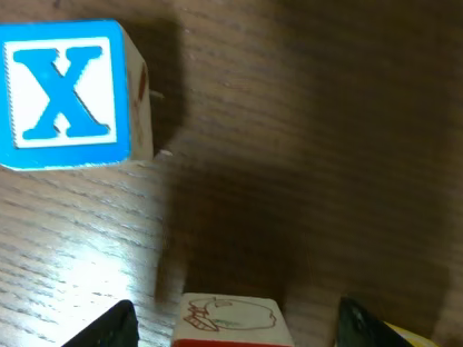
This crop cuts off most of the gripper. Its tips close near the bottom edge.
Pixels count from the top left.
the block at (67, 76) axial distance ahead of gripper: 0.8 centimetres
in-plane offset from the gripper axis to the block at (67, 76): left: 3.4 centimetres, up: 6.3 centimetres
